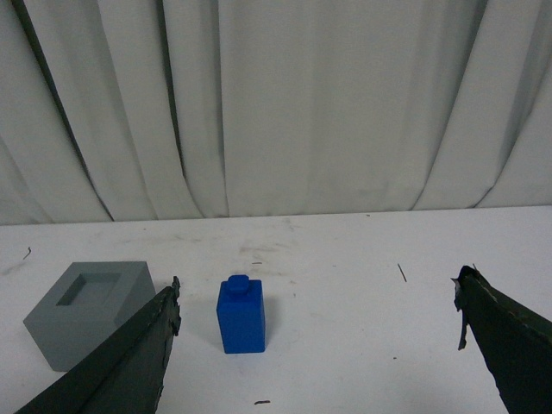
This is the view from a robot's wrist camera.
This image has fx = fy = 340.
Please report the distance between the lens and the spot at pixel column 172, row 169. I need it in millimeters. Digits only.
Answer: 541
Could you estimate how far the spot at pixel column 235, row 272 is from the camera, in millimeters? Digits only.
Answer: 500
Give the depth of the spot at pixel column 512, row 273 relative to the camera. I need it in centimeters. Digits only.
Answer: 48.0
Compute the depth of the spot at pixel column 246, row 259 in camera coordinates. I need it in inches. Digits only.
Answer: 20.6
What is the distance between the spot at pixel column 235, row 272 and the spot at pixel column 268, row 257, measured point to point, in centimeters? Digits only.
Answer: 5.8
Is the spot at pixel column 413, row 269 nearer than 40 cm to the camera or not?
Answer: No.
